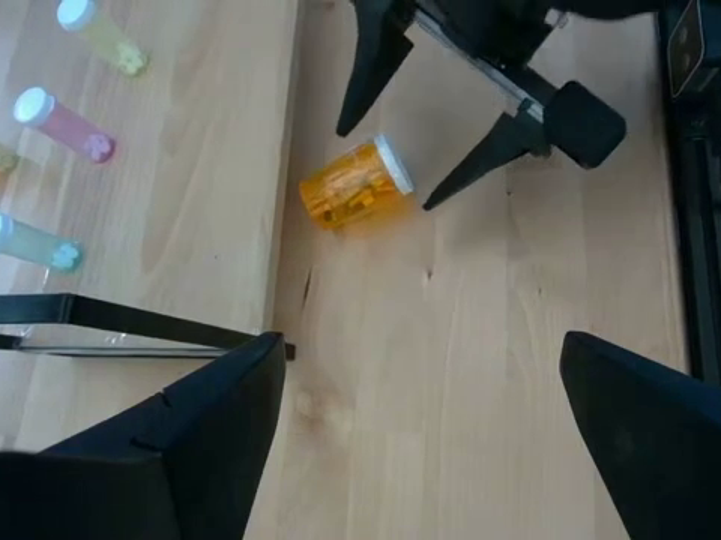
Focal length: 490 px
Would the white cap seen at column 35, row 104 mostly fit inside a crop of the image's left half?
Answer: yes
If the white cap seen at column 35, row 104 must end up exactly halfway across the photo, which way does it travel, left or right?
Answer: right
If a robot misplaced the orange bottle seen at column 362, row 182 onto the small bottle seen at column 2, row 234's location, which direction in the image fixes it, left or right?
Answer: right
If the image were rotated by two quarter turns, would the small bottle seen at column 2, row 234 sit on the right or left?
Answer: right
